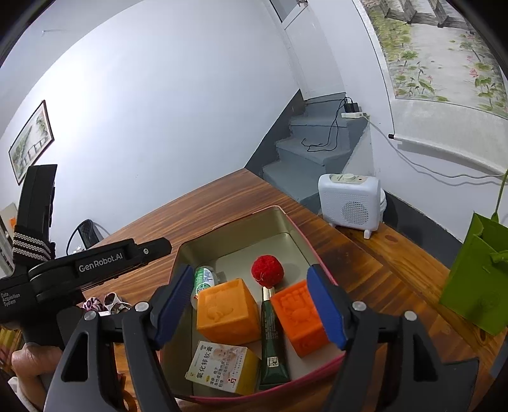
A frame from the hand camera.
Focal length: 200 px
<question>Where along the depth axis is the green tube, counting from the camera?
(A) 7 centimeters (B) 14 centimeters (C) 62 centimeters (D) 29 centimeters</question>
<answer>(B)</answer>
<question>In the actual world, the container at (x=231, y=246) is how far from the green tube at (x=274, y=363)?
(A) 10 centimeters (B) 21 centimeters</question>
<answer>(B)</answer>
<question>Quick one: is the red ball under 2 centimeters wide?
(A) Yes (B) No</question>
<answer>(B)</answer>
